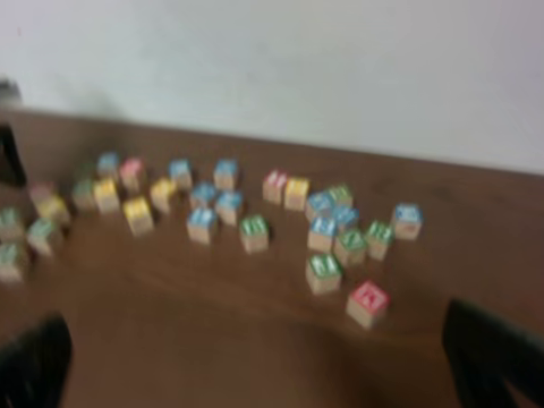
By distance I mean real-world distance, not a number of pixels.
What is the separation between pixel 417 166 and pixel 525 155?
0.153 meters

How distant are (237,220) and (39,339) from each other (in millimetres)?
435

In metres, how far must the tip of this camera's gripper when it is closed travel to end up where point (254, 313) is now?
0.331

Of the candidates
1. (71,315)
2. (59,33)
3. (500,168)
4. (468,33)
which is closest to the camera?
(71,315)

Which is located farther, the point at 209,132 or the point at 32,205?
the point at 209,132

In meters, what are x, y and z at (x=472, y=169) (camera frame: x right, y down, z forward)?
(0.316, -0.055, 0.603)

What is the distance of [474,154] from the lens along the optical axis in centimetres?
60.1

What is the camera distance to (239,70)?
1.995 feet

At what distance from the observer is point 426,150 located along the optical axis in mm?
617

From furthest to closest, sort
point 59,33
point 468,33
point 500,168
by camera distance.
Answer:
point 59,33, point 500,168, point 468,33

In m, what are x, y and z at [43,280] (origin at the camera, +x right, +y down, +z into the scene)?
(-0.291, 0.097, 0.447)

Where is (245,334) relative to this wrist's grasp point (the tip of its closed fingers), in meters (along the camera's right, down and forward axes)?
(-0.022, 0.106, 0.299)

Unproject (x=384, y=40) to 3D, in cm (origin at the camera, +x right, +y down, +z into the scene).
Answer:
(15.7, -23.0, 52.4)

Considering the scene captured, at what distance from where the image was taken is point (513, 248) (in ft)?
1.582

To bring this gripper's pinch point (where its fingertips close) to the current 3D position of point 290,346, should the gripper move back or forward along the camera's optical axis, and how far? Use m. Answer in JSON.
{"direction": "forward", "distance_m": 0.291}

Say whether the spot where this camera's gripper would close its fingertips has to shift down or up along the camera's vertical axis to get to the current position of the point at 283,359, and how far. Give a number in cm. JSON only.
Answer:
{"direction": "down", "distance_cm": 12.3}

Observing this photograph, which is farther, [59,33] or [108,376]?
[59,33]

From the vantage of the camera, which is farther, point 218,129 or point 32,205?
point 218,129

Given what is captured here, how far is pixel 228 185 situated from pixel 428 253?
293 mm

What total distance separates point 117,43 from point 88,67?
93mm

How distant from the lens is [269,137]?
678 millimetres

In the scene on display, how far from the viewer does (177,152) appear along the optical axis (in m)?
0.653

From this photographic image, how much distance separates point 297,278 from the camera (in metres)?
0.450

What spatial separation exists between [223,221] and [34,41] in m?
0.537

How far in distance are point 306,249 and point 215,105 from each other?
33.4 cm

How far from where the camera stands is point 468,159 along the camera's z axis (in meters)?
0.609

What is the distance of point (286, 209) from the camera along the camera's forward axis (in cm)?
53.9
